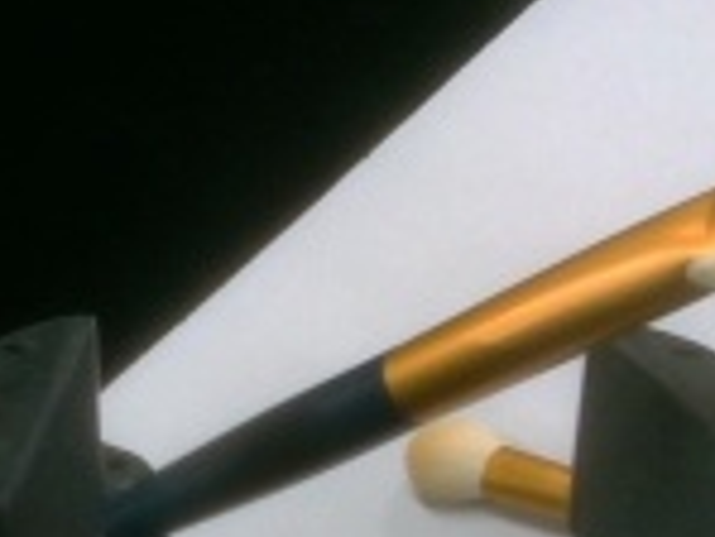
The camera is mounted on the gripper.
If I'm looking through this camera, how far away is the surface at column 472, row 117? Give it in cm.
Estimated at 49.1 centimeters.

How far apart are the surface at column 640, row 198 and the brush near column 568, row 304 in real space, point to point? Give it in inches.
About 12.2 inches.

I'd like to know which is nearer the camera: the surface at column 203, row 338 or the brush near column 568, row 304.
the brush near column 568, row 304

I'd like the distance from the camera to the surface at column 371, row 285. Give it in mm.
Approximately 427 millimeters.

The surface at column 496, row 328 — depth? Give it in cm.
Approximately 8.8 centimeters.

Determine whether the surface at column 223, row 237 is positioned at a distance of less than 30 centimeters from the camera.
No

